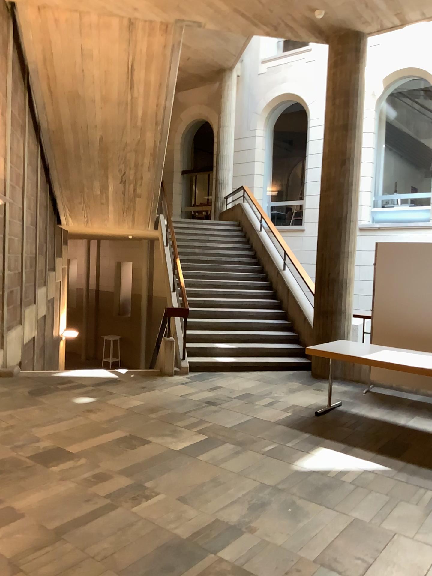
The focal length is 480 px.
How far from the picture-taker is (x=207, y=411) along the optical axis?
4.96m

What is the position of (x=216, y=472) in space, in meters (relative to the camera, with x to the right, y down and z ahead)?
(0.01, 1.42, 3.59)

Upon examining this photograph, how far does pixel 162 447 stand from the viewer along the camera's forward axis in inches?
158

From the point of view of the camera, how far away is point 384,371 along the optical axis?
15.2 feet

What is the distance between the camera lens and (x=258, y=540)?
2752mm

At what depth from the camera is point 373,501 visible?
3242 mm

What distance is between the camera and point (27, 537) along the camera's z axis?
2.71 m

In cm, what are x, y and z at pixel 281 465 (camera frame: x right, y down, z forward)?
(52, 144, 376)

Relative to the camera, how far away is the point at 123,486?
3336 mm

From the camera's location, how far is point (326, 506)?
316cm

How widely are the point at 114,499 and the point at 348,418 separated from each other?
8.67 feet

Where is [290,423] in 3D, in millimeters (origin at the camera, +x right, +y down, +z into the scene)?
(735, 1382, 4703)

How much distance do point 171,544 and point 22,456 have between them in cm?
163

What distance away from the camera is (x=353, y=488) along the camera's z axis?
3424 millimetres
